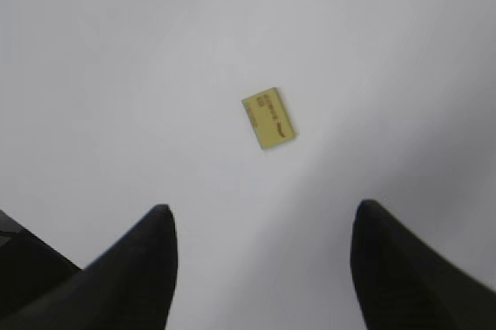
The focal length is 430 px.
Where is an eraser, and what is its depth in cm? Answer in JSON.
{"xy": [268, 117], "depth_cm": 24.0}
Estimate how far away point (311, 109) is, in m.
0.25
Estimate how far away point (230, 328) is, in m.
0.27
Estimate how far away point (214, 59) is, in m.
0.25
